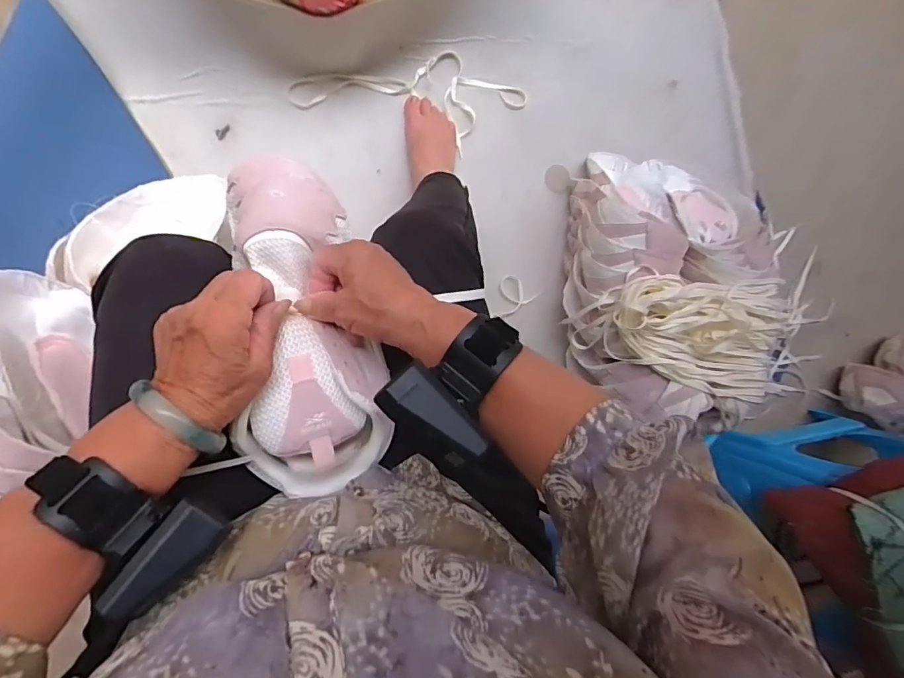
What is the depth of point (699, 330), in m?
0.672
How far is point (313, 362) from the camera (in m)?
0.342
